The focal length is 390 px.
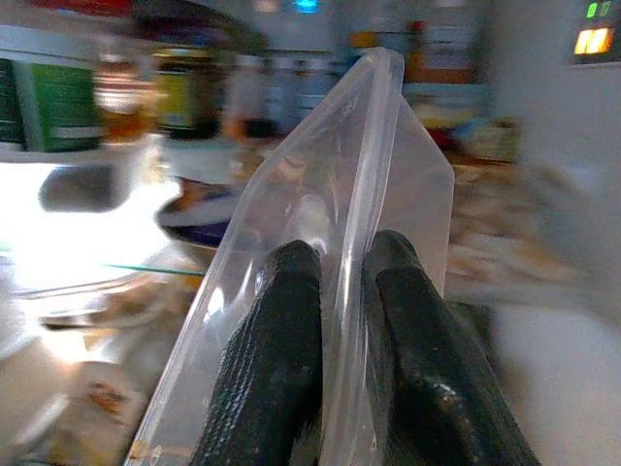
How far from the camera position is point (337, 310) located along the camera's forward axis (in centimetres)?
8.3

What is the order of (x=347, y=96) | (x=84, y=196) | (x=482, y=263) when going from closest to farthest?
1. (x=347, y=96)
2. (x=482, y=263)
3. (x=84, y=196)

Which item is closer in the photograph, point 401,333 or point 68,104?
point 401,333

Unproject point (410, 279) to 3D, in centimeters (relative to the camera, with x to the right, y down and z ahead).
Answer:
(1.9, 1.0, 7.2)

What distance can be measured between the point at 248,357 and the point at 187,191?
27.6cm

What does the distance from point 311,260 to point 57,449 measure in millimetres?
488

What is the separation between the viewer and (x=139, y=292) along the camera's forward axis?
375 mm

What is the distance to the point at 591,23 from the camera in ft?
0.896

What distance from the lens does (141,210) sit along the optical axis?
14.69 inches

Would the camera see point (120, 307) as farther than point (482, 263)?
Yes

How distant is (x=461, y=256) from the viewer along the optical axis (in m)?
0.258

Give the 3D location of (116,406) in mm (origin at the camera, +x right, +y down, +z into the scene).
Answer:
(-181, 170, 369)

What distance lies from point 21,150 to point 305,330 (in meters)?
0.323

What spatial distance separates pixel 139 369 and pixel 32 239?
0.534ft

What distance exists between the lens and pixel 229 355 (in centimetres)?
6.2

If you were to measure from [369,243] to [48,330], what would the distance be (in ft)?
1.493

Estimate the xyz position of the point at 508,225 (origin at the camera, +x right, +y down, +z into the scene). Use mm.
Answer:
(140, 0, 272)

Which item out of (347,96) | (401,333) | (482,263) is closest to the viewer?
(401,333)

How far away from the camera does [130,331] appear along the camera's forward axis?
15.09 inches

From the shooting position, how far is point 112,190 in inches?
13.68

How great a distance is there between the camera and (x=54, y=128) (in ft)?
0.941

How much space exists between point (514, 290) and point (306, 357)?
226mm

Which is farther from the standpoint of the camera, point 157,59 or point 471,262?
point 157,59
